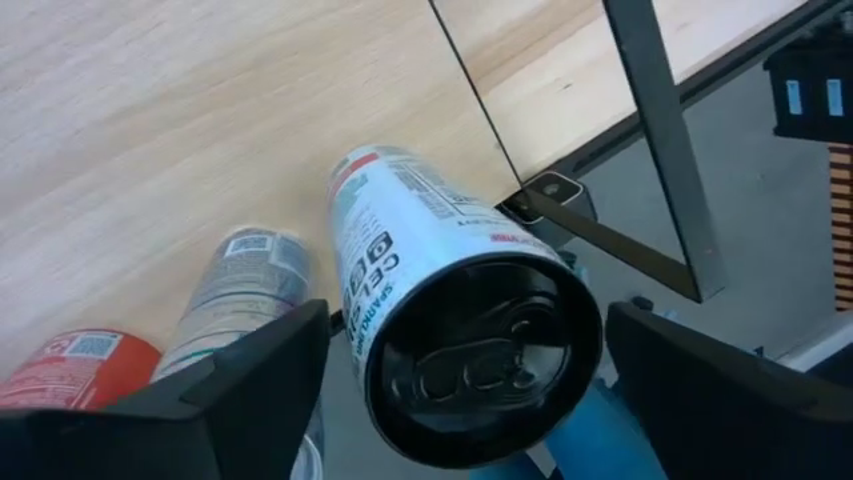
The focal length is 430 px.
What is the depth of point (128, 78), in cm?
18.4
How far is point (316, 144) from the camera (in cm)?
21.3
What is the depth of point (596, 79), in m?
0.286
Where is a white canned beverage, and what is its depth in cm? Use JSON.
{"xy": [472, 319], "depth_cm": 10.5}
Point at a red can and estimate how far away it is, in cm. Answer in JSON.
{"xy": [89, 367], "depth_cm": 18.5}
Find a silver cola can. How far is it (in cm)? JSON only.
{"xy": [253, 287], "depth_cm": 16.4}
